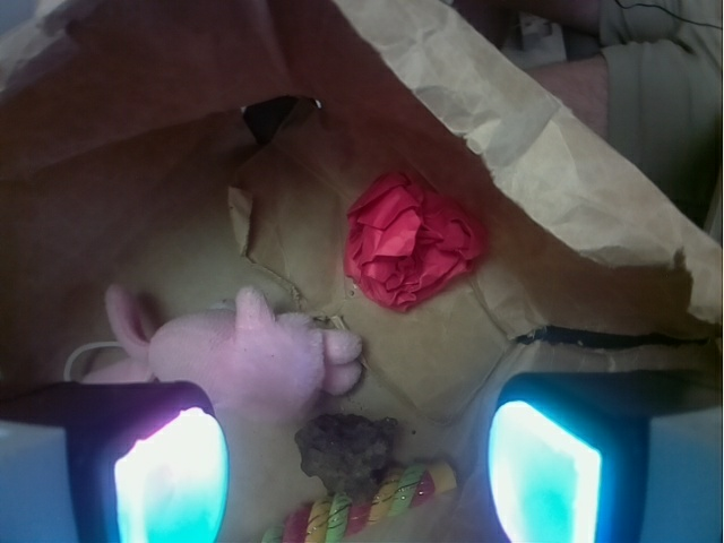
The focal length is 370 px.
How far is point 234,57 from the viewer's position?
0.317 ft

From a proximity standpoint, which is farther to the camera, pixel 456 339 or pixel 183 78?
pixel 456 339

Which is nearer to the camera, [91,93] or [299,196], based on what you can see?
[91,93]

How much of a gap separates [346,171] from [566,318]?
4.42 inches

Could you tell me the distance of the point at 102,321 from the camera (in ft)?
0.486

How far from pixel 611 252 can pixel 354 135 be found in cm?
11.5

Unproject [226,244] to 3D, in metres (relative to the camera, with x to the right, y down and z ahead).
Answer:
(-0.051, -0.014, 0.161)

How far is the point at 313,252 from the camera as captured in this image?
0.563 feet

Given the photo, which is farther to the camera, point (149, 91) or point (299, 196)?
point (299, 196)

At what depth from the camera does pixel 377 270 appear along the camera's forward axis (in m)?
0.141

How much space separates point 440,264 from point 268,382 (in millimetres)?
84

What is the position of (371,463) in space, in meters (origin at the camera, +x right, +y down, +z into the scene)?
(0.010, 0.069, 0.137)

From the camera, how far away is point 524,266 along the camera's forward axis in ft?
0.516

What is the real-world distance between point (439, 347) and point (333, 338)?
0.197ft

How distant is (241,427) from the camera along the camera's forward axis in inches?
6.18

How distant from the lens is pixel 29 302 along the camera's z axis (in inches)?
5.37

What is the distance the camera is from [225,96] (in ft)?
0.363
